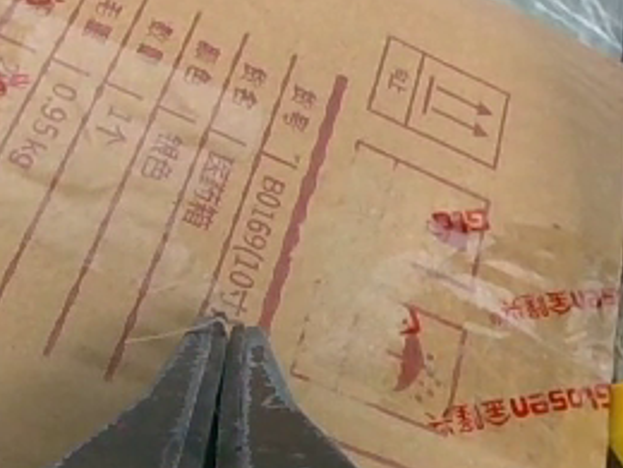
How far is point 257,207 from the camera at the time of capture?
0.166 metres

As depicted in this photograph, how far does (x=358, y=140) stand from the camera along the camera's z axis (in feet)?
0.592

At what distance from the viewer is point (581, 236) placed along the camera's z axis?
19.1cm

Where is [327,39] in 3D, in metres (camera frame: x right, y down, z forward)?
(0.003, -0.039, 0.188)

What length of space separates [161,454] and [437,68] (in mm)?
125

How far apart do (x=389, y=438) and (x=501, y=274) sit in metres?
0.042

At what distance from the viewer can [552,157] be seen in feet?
0.647

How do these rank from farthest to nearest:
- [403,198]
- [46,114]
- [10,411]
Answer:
1. [403,198]
2. [46,114]
3. [10,411]

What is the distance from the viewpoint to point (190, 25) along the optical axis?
6.99 inches

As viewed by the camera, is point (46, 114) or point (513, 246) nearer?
point (46, 114)

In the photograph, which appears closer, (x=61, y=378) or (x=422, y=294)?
(x=61, y=378)

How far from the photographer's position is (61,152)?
0.156 meters

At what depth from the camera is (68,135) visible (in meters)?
0.158

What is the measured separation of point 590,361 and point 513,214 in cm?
3.1

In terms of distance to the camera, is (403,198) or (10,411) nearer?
(10,411)

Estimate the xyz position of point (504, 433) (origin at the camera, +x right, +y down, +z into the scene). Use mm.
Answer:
(33, 35, 165)

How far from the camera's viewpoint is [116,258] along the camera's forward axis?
0.152 metres

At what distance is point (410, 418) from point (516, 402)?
0.071ft

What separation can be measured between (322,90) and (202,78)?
2.4 centimetres

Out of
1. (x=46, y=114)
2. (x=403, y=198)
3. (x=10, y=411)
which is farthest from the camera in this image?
(x=403, y=198)

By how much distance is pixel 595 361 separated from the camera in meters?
0.178

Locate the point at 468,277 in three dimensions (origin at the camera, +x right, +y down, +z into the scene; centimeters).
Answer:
(2.9, 0.8, 17.6)

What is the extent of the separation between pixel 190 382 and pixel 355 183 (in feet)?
0.234
